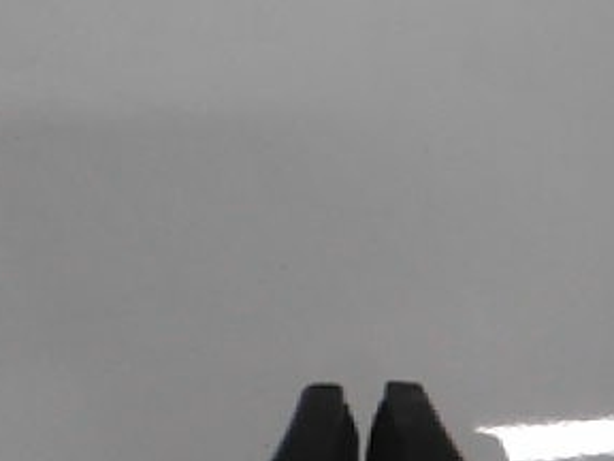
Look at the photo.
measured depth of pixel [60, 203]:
0.163 metres
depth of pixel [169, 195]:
0.161 metres
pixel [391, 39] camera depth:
0.159 metres
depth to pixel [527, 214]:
0.155 metres
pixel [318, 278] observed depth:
0.158 metres
